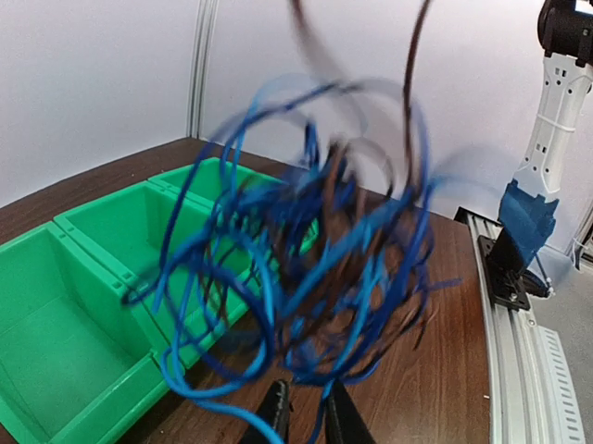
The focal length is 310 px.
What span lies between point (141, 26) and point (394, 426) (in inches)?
30.40

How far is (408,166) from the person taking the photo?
2.066 feet

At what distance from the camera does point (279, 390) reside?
0.08m

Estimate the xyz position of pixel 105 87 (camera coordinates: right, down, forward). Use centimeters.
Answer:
(-39.4, -28.5, 48.7)

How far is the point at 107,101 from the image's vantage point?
504 mm

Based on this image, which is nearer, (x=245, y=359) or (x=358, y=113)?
(x=245, y=359)

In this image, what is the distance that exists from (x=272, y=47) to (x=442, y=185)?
19.22 inches

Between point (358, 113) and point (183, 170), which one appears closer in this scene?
point (183, 170)

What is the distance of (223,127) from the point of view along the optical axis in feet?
2.34

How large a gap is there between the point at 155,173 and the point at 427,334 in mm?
511

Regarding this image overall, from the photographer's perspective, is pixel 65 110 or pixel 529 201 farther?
pixel 65 110

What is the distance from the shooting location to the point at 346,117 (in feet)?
2.09

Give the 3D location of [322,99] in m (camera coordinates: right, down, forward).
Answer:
(0.041, -0.288, 0.638)

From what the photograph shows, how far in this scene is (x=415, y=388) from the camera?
0.24 metres

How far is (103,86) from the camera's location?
1.578 ft

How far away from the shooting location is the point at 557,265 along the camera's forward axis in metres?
0.49

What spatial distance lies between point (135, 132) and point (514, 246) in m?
0.77

